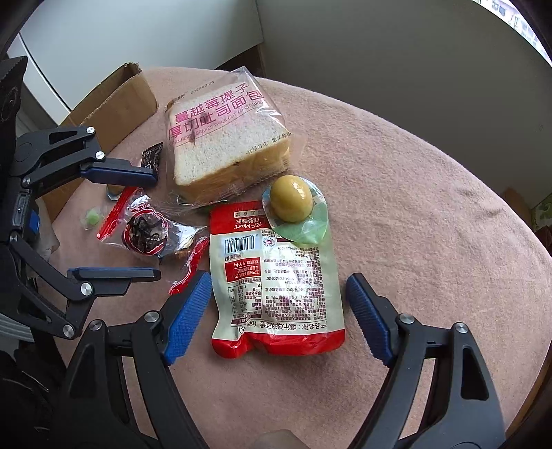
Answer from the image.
Roughly how far is the point at (438, 265) from the point at (284, 204) in the actual scene, in cm?
Answer: 11.2
the point at (441, 234) further from lens than the point at (335, 331)
Yes or no?
Answer: yes
what is distance between the point at (326, 81) and the point at (241, 277)
Give it in cm.
Answer: 69.4
If I'm looking through this camera, how far away is the point at (326, 81), in cm?
Answer: 58.0
How far does the point at (241, 277) lie from the point of view of this shot, in cm?
Answer: 11.2
